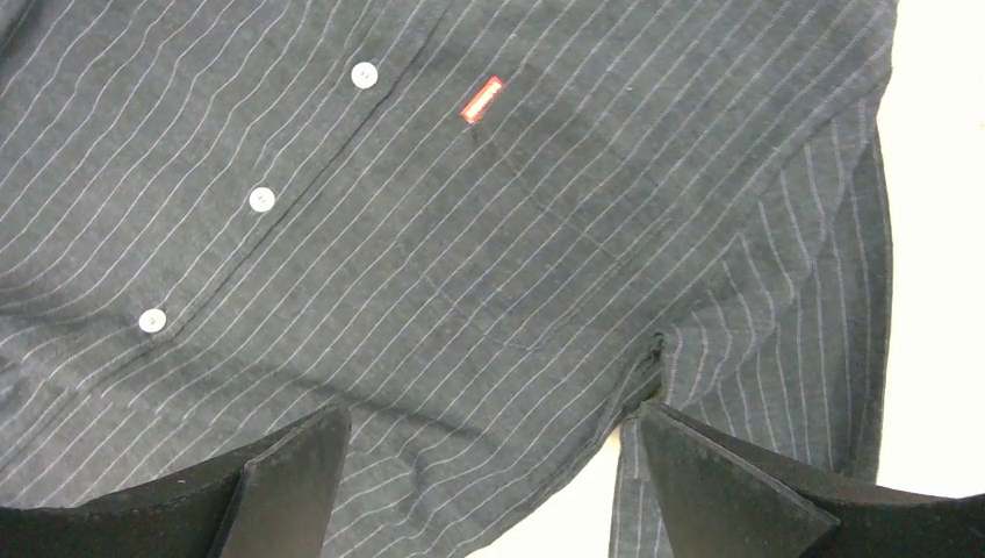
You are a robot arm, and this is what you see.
Turning the photo 90 degrees so its right edge becomes the bottom, would the white buttons located at (263, 199) be below or above the gripper? Answer: Above.
Discarding the one that sits higher in the picture, which of the white buttons located at (263, 199) or the small red label located at (482, 100) is kept? Answer: The white buttons.
Suppose the small red label located at (482, 100) is rotated so it points at the white buttons located at (263, 199). Does it then point right or left in the camera's view? Answer: Left.
